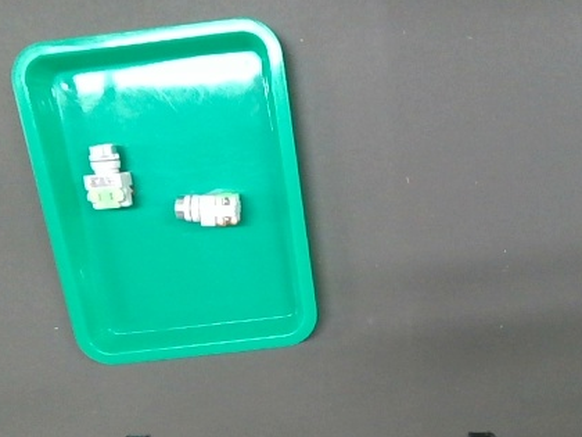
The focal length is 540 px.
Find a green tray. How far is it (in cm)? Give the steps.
Pixel: (190, 100)
Edge pixels: (143, 30), (185, 355)
Apparent size = sqrt((185 - 143)^2 + (355 - 30)^2) = 328 px
Actual size: about 33.2 cm
Depth = focal length * actual size / apparent size = 540 * 33.2 / 328 = 54.7 cm
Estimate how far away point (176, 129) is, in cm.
55.5
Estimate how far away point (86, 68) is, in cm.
53.9
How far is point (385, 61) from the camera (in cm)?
53.9
